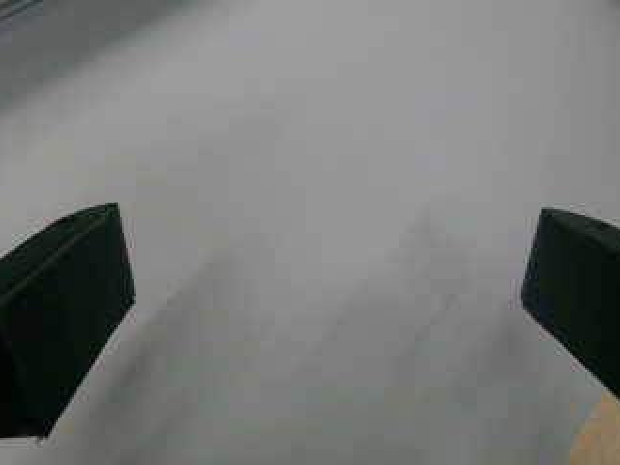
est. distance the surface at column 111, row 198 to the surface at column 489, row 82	6 inches
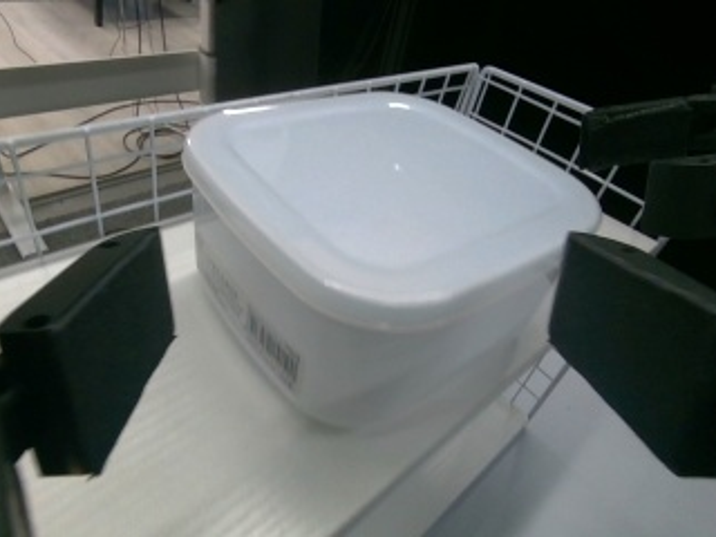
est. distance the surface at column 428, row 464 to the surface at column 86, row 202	60 inches
